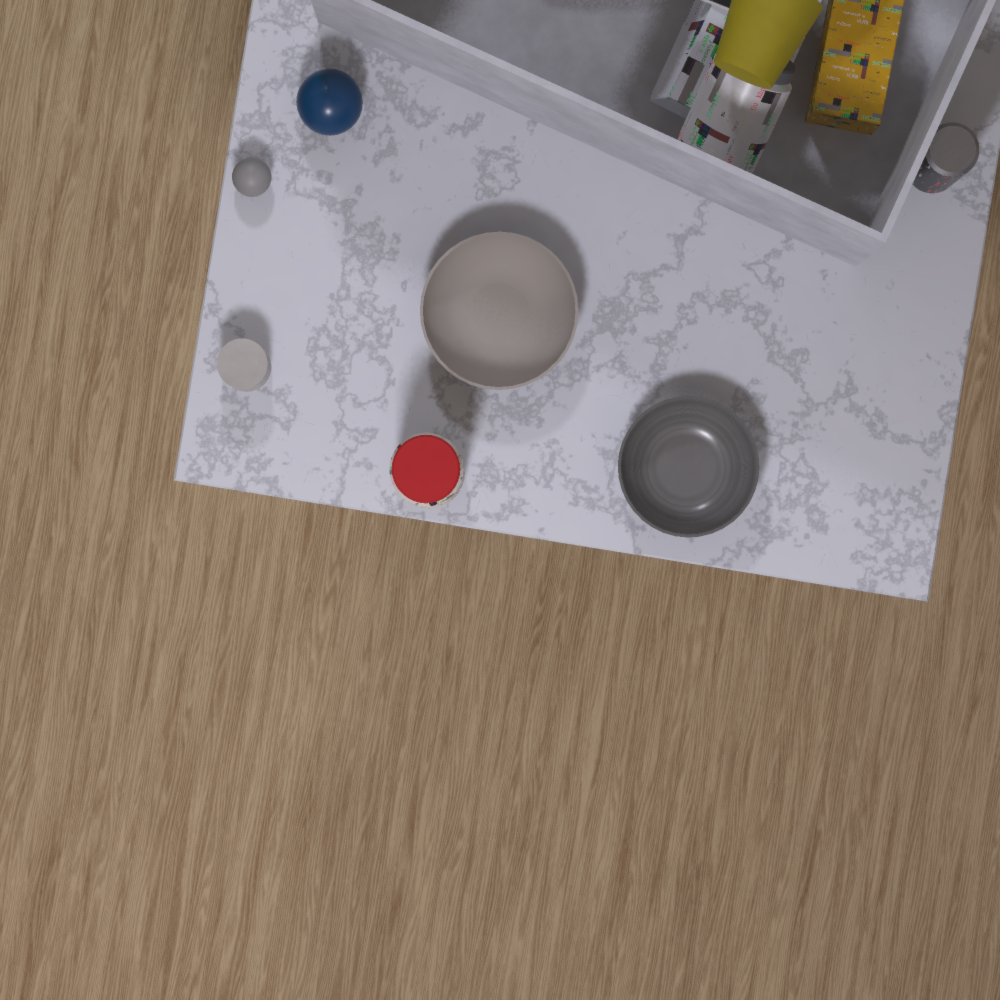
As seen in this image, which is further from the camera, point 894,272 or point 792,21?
point 894,272

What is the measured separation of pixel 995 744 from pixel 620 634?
1.716 feet

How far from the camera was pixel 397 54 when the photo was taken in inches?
110.95

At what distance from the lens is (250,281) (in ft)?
9.31

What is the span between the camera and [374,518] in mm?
3748

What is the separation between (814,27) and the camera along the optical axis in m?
2.84

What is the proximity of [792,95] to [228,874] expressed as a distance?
1442mm

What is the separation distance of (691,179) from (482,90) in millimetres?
230

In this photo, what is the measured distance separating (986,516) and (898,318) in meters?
0.97

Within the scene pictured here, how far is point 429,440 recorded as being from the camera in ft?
8.83

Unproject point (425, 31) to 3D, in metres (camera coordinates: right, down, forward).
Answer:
(-0.070, -0.439, 2.620)

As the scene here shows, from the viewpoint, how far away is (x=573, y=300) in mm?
2794

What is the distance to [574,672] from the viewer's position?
3744mm

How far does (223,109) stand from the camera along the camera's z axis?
3758 mm

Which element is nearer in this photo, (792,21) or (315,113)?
(792,21)

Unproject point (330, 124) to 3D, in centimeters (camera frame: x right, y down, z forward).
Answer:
(-16.9, -37.4, 278.5)

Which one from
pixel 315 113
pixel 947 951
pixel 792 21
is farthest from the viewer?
pixel 947 951
